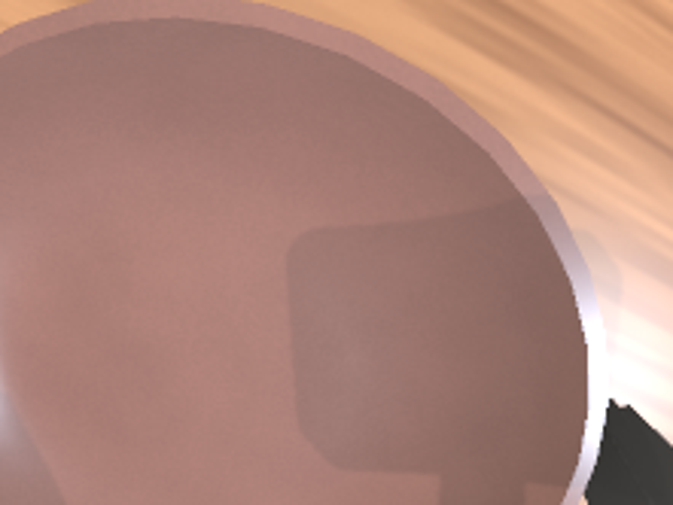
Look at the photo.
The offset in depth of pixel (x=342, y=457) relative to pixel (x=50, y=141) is 3 cm.
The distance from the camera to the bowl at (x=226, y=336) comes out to 12 cm.
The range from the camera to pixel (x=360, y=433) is 12 cm.
